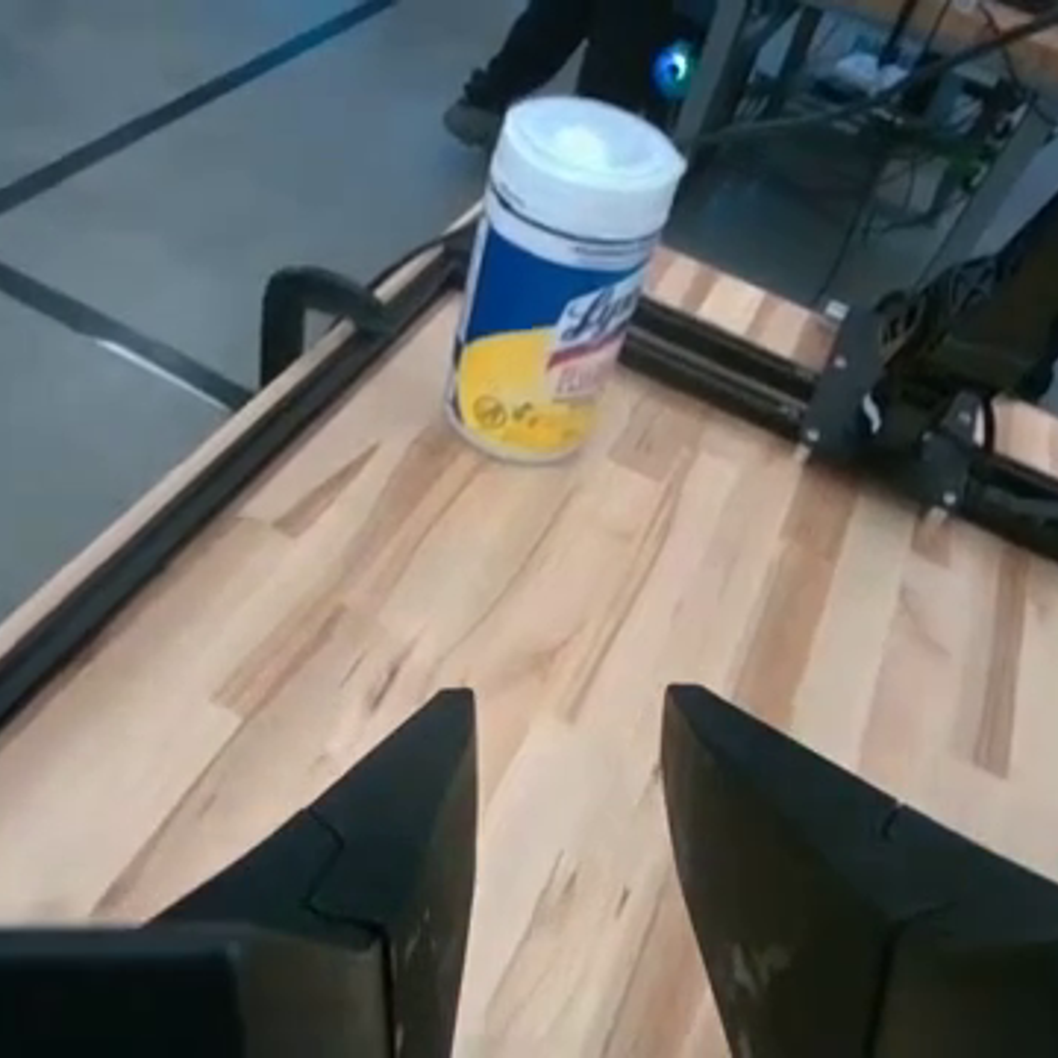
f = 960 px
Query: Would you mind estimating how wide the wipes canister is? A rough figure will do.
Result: Best guess: 102 mm.
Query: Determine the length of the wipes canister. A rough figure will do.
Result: Around 225 mm, longest side.
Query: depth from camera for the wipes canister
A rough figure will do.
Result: Close to 523 mm.
